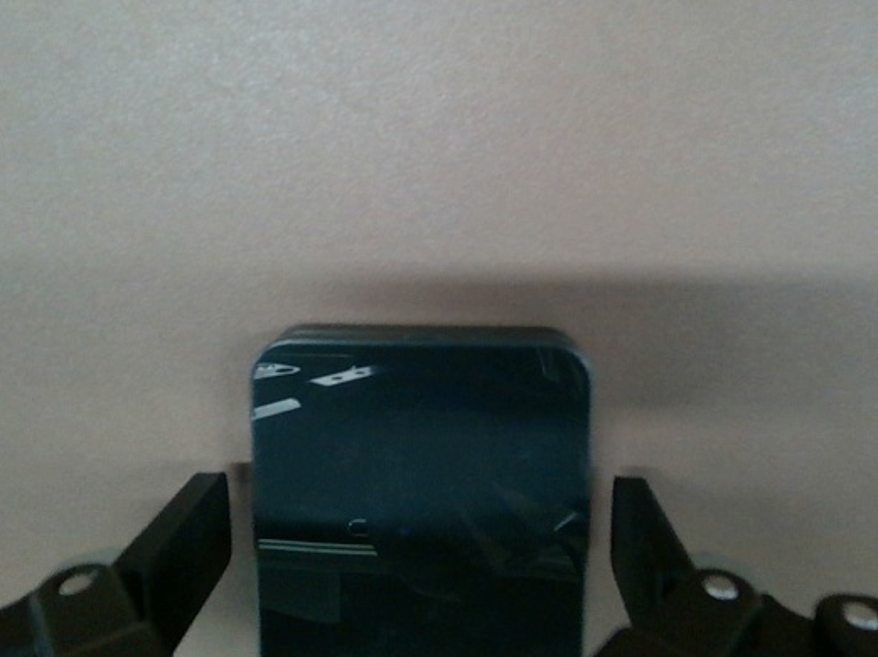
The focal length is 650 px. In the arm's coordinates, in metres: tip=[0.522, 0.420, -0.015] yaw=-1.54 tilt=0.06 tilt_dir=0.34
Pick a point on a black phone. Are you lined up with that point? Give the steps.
Black phone: pixel (420, 499)
Going straight down, the gripper lands at: (426, 492)
Gap right in the picture: about 0.000 m
Gap up in the picture: about 0.008 m
Picture right, in the arm's axes = (cos(yaw), sin(yaw)) = (cos(-1.54), sin(-1.54)) = (0.031, -1.000)
Picture up, in the arm's axes = (-sin(yaw), cos(yaw)) = (1.000, 0.031)
Move = gap right * picture right + gap up * picture up = 0.000 * (0.031, -1.000) + 0.008 * (1.000, 0.031) = (0.008, 0.000) m
Target = tip + move = (0.522, 0.420) + (0.008, 0.000) = (0.530, 0.420) m
Distance to move = sqrt(0.008^2 + 0.000^2) = 0.008 m
Lined up (within 0.02 m)? 0.008 < 0.02, so yes
